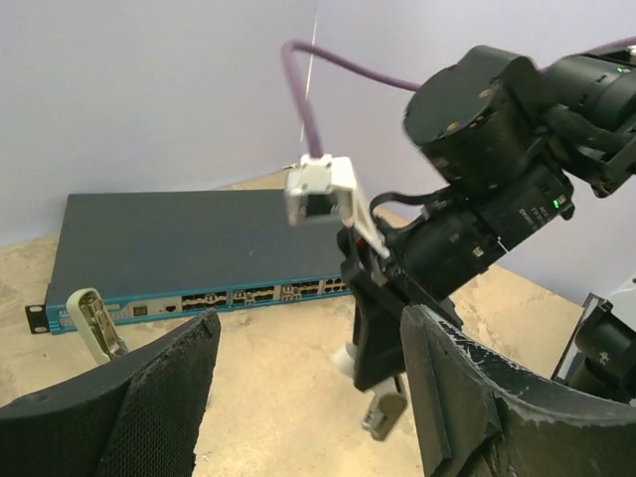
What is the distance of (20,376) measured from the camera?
46.4 cm

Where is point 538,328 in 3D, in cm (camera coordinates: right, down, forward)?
(35.2, 14.4, 66.1)

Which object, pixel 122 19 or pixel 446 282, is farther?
pixel 122 19

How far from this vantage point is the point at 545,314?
2.279 ft

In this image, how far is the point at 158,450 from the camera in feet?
0.314

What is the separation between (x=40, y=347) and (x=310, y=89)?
0.771 meters

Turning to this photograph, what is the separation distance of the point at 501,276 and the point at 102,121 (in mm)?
739

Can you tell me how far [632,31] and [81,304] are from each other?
78.5cm

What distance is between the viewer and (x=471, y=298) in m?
0.702

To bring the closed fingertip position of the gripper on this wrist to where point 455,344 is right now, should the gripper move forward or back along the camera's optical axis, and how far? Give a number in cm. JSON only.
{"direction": "back", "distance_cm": 4.3}

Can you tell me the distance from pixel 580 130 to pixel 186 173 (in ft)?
2.523

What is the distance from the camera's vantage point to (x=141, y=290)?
0.541 metres

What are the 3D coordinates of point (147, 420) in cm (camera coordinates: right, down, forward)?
(-3.6, 3.8, 9.0)

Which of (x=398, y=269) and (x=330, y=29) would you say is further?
(x=330, y=29)

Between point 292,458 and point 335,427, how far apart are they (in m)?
0.059

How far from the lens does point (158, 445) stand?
0.096m

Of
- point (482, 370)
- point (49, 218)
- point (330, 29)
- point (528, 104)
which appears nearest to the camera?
point (482, 370)

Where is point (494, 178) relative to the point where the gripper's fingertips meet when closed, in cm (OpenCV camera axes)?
(9.9, -6.0, 8.5)

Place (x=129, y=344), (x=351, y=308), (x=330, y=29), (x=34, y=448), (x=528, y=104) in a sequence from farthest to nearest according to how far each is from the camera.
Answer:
(x=330, y=29), (x=351, y=308), (x=129, y=344), (x=528, y=104), (x=34, y=448)

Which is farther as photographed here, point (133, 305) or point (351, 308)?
point (351, 308)

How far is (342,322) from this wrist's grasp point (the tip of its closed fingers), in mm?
471

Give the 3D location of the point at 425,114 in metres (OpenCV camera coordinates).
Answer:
(0.058, -0.067, 0.228)

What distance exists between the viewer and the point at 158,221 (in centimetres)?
68.7

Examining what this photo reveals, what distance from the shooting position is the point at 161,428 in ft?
0.319

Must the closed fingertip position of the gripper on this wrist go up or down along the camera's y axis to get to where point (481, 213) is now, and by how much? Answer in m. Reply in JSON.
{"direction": "up", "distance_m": 0.042}

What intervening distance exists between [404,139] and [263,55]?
340 mm

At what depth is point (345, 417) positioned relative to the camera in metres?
0.474
